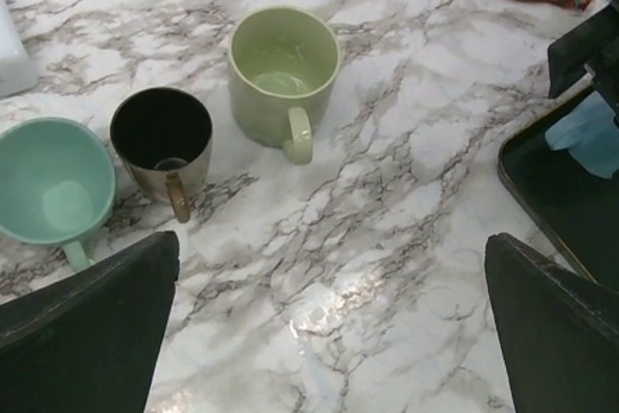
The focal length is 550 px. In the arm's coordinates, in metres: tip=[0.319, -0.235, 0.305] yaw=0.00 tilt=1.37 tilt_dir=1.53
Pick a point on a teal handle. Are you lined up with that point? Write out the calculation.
Teal handle: at (75, 253)
Spot straight below the gripper: (267, 385)
Offset right in the image ~ -0.135 m
Offset up in the image ~ 0.071 m
Image right, in the arm's axes = (cos(yaw), sin(yaw)) = (cos(0.00), sin(0.00)) = (1.000, 0.000)
Image up, in the arm's axes = (-sin(yaw), cos(yaw)) = (0.000, 1.000)
Move = offset right * image right + offset up * image up = -0.135 * (1.000, 0.000) + 0.071 * (0.000, 1.000) = (-0.135, 0.071) m
Goal = tip + move = (0.319, -0.235) + (-0.135, 0.071) = (0.184, -0.164) m
Distance to move = sqrt((-0.135)**2 + 0.071**2) = 0.153 m
Lined up (within 0.02 m)? 0.153 >= 0.02, so no
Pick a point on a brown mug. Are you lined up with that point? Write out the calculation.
Brown mug: at (162, 127)
Spot straight below the gripper: (267, 385)
Offset right in the image ~ -0.096 m
Offset up in the image ~ 0.174 m
Image right, in the arm's axes = (cos(yaw), sin(yaw)) = (cos(0.00), sin(0.00)) = (1.000, 0.000)
Image up, in the arm's axes = (-sin(yaw), cos(yaw)) = (0.000, 1.000)
Move = offset right * image right + offset up * image up = -0.096 * (1.000, 0.000) + 0.174 * (0.000, 1.000) = (-0.096, 0.174) m
Goal = tip + move = (0.319, -0.235) + (-0.096, 0.174) = (0.223, -0.061) m
Distance to move = sqrt((-0.096)**2 + 0.174**2) = 0.199 m
Lined up (within 0.02 m)? 0.199 >= 0.02, so no
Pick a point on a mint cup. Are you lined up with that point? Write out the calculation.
Mint cup: at (45, 176)
Spot straight below the gripper: (267, 385)
Offset right in the image ~ -0.180 m
Offset up in the image ~ 0.141 m
Image right, in the arm's axes = (cos(yaw), sin(yaw)) = (cos(0.00), sin(0.00)) = (1.000, 0.000)
Image up, in the arm's axes = (-sin(yaw), cos(yaw)) = (0.000, 1.000)
Move = offset right * image right + offset up * image up = -0.180 * (1.000, 0.000) + 0.141 * (0.000, 1.000) = (-0.180, 0.141) m
Goal = tip + move = (0.319, -0.235) + (-0.180, 0.141) = (0.139, -0.094) m
Distance to move = sqrt((-0.180)**2 + 0.141**2) = 0.229 m
Lined up (within 0.02 m)? 0.229 >= 0.02, so no
